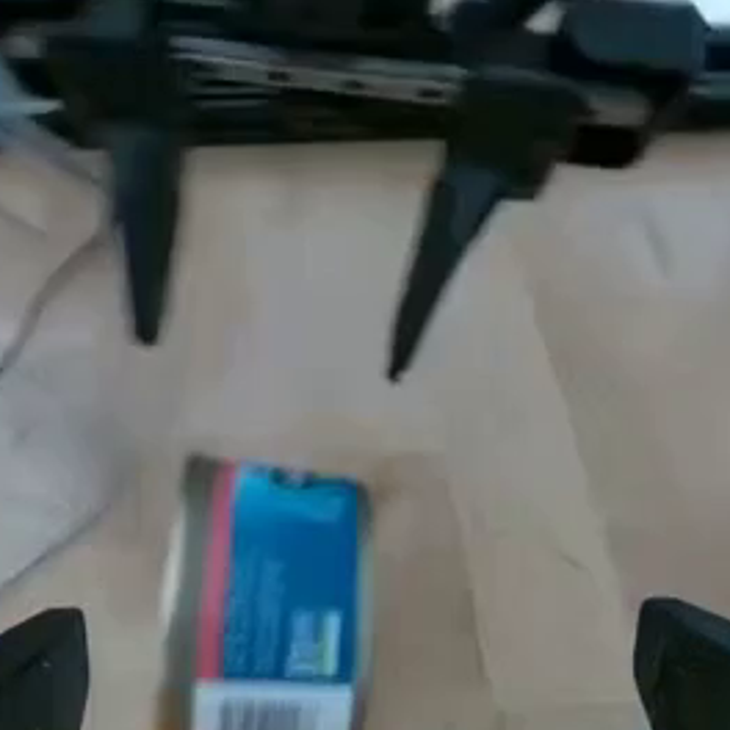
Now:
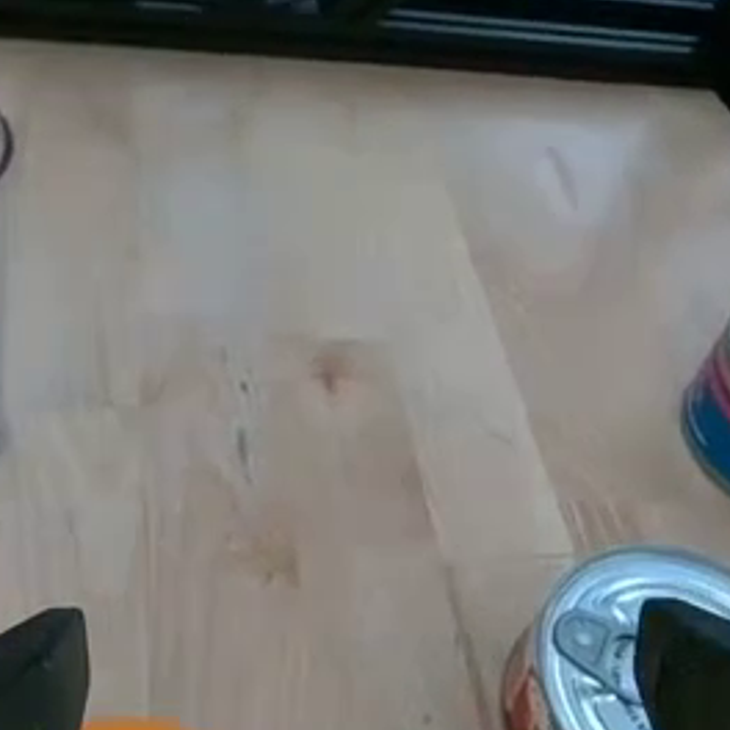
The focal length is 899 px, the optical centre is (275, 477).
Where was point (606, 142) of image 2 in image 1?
[712, 201]
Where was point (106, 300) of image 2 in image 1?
[150, 420]
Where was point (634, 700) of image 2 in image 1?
out of view
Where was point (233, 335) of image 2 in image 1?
[278, 453]
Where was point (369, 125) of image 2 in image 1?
hidden
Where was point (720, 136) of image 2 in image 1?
out of view
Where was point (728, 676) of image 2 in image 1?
on the gripper
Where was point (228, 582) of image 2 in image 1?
out of view
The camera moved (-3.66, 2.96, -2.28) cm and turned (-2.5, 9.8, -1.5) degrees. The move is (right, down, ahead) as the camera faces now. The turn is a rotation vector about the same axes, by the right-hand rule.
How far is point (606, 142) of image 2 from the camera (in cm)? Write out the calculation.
In image 1: (712, 201)
Lens distortion: small
Without the rotation = (712, 201) rotated by (2.5, -9.8, 1.5) degrees = (546, 186)
Shift in x = 546 - 606 = -60 px
Pixels from centre = 546 - 275 = 271 px
Depth = (focal length × move right - pixels from centre × move ahead) / shift = (899 × (-3.66) - 271 × (-2.28)) / (-60) = (-3290.34 - (-617.88)) / (-60) = -2672.46 / (-60) = 44.5 cm
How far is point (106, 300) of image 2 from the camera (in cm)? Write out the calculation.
In image 1: (150, 420)
Lens distortion: small
Without the rotation = (150, 420) rotated by (2.5, -9.8, 1.5) degrees = (-11, 372)
Shift in x = -11 - 106 = -117 px
Pixels from centre = -11 - 275 = -286 px
Depth = (focal length × move right - pixels from centre × move ahead) / shift = (899 × (-3.66) - (-286) × (-2.28)) / (-117) = (-3290.34 - 652.08) / (-117) = -3942.42 / (-117) = 33.7 cm
